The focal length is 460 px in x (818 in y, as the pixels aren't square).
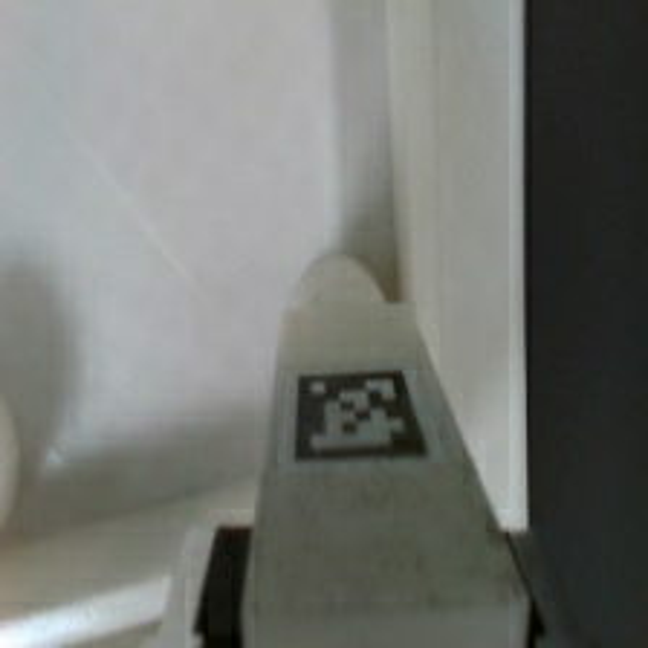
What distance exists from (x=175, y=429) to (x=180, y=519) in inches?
0.59

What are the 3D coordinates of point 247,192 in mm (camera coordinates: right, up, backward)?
(-23, 20, -130)

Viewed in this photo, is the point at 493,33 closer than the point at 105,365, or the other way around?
the point at 493,33

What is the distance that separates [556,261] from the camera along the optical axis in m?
0.14

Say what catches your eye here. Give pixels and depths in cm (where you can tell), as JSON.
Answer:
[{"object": "panel", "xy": [175, 232], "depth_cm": 13.0}, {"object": "leg", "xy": [360, 435]}]

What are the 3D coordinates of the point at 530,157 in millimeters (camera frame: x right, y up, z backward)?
(60, 27, -136)

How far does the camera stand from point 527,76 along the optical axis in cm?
13.3

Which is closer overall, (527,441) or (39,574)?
(39,574)

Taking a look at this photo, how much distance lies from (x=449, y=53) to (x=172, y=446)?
99 millimetres

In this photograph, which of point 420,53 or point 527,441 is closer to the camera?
point 420,53

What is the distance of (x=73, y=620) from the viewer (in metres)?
0.12

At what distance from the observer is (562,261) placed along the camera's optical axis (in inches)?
5.56

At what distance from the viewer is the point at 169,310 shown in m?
0.13

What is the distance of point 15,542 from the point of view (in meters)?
0.14

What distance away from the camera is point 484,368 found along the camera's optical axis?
0.12 m

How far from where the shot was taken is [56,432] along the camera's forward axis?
0.442 feet

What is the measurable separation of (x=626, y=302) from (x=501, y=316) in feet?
0.20
